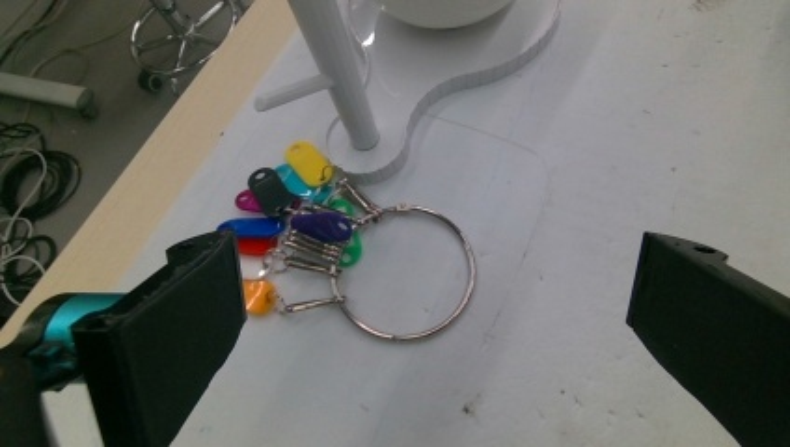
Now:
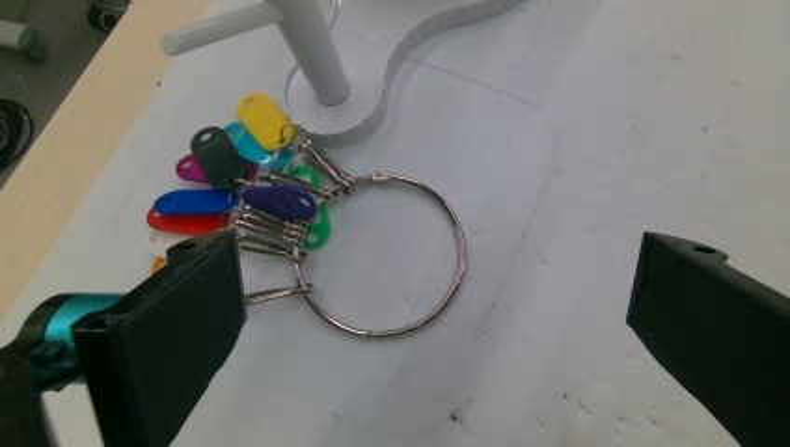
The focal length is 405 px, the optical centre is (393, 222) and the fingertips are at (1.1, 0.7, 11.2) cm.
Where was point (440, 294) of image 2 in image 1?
[453, 304]
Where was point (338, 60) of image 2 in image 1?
[371, 114]
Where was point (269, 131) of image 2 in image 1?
[312, 171]
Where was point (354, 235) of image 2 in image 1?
[382, 256]
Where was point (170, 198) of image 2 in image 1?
[229, 225]
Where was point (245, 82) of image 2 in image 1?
[292, 133]
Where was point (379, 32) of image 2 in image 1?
[402, 93]
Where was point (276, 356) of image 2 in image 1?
[314, 356]
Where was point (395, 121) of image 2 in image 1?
[416, 164]
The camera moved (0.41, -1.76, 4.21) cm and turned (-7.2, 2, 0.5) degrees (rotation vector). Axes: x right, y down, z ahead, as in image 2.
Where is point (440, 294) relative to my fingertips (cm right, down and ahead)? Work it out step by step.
Same point in image 1: (453, 304)
Lens distortion: small
Corrected for the turn = (453, 304) rotated by (7.2, -2, -0.5) degrees = (438, 251)
Parallax in y = 251 - 294 = -43 px
Pixels from centre = 251 - 222 = 29 px
Depth = (focal length * move down - pixels from centre * move ahead) / parallax = (405 * (-1.76) - 29 * 4.21) / (-43) = (-712.8 - 122.09) / (-43) = -834.89 / (-43) = 19.4 cm
Right of the camera = (x - centre x) * depth / focal length = (440 - 393) * 19.4 / 405 = 2.3 cm
Down from the camera = (y - centre y) * depth / focal length = (294 - 222) * 19.4 / 405 = 3.4 cm
Offset = (right, down, depth) - fingertips = (2.3, 3.4, 19.4) - (1.1, 0.7, 11.2) = (1.2, 2.7, 8.2) cm
Is that point where the fingertips would close? no
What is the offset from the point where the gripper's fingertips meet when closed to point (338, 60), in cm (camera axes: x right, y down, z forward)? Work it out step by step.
Same point in image 1: (371, 114)
Lens distortion: small
Corrected for the turn = (371, 114) rotated by (7.2, -2, -0.5) degrees = (354, 57)
Parallax in x = 354 - 338 = 16 px
Pixels from centre = 354 - 393 = -39 px
Depth = (focal length * move right - pixels from centre * move ahead) / parallax = (405 * 0.41 - (-39) * 4.21) / 16 = (166.05 - (-164.19)) / 16 = 330.24 / 16 = 20.6 cm
Right of the camera = (x - centre x) * depth / focal length = (338 - 393) * 20.6 / 405 = -2.8 cm
Down from the camera = (y - centre y) * depth / focal length = (60 - 222) * 20.6 / 405 = -8.2 cm
Offset = (right, down, depth) - fingertips = (-2.8, -8.2, 20.6) - (1.1, 0.7, 11.2) = (-3.9, -8.9, 9.4) cm
Is that point where the fingertips would close? no
